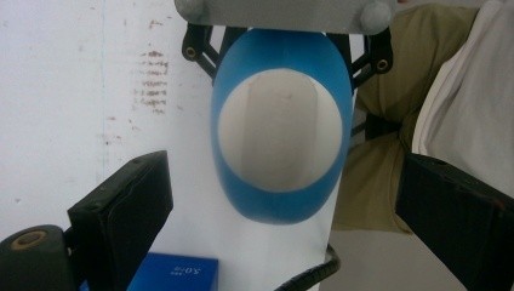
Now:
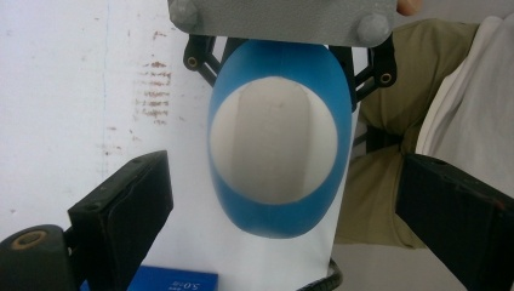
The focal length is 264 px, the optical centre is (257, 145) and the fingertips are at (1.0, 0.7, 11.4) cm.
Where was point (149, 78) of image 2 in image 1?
[147, 67]
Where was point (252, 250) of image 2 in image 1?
[253, 236]
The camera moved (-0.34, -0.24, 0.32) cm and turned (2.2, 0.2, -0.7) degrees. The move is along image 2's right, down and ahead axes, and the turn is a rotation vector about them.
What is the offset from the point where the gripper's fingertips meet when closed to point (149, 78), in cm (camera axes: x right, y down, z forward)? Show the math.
In image 1: (147, 67)
Lens distortion: small
Corrected for the turn = (147, 67) rotated by (-2.2, -0.2, 0.7) degrees = (148, 76)
Parallax in y = 76 - 78 = -2 px, too small to triangulate
Depth ≈ 30.6 cm
Right of the camera = (x - centre x) · depth / focal length = (149 - 257) · 30.6 / 264 = -12.5 cm
Down from the camera = (y - centre y) · depth / focal length = (78 - 145) · 30.6 / 264 = -7.8 cm
Offset = (right, down, depth) - fingertips = (-12.5, -7.8, 30.6) - (1.0, 0.7, 11.4) = (-13.5, -8.5, 19.2) cm
Would closing now pinch that exact spot? no
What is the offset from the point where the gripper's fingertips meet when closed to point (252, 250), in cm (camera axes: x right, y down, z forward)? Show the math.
In image 1: (253, 236)
Lens distortion: small
Corrected for the turn = (253, 236) rotated by (-2.2, -0.2, 0.7) degrees = (251, 247)
Parallax in y = 247 - 250 = -3 px, too small to triangulate
Depth ≈ 33.7 cm
Right of the camera = (x - centre x) · depth / focal length = (252 - 257) · 33.7 / 264 = -0.6 cm
Down from the camera = (y - centre y) · depth / focal length = (250 - 145) · 33.7 / 264 = 13.4 cm
Offset = (right, down, depth) - fingertips = (-0.6, 13.4, 33.7) - (1.0, 0.7, 11.4) = (-1.6, 12.7, 22.3) cm
Would closing now pinch that exact spot? no
